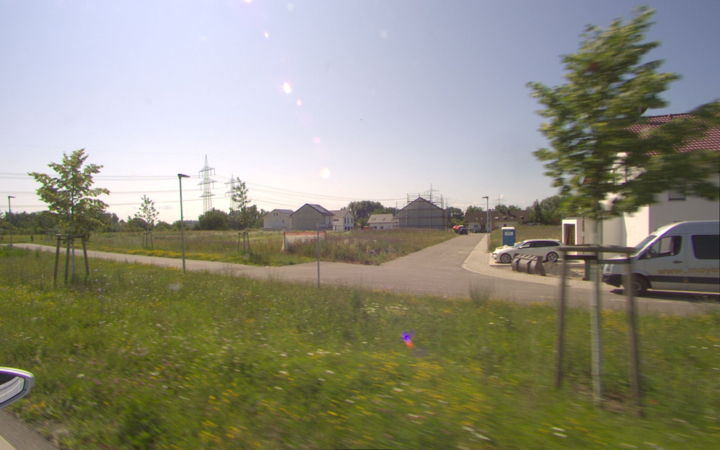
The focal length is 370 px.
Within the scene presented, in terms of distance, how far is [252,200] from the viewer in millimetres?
27860

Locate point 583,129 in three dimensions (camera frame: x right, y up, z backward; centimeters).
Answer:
(260, 114, -428)

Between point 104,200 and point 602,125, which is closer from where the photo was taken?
point 602,125

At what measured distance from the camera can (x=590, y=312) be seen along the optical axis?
30.2 ft

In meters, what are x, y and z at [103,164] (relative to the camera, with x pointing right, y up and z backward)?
(-8.56, 2.16, -12.28)

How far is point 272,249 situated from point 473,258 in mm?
16343

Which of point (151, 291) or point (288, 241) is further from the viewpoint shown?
point (288, 241)

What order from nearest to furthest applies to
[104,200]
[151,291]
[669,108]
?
[669,108] → [151,291] → [104,200]

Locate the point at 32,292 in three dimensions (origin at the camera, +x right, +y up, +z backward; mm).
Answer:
(-7419, -1311, -8318)

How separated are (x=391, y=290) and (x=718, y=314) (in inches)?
333

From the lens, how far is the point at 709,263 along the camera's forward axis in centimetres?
1204

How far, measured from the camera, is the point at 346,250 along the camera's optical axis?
26738 millimetres

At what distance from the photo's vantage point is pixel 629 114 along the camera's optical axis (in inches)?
138

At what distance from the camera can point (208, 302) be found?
9.21m

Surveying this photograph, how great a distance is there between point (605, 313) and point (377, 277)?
1031 cm

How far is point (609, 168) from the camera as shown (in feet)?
13.2

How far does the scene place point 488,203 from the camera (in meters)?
34.3

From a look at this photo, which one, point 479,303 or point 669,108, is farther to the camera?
point 479,303

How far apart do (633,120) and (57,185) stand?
14.2 meters

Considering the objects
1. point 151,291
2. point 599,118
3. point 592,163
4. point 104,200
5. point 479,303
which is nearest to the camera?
point 599,118

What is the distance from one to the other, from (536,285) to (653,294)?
13.0ft

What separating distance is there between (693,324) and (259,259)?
2147cm

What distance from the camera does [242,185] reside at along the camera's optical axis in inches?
1070
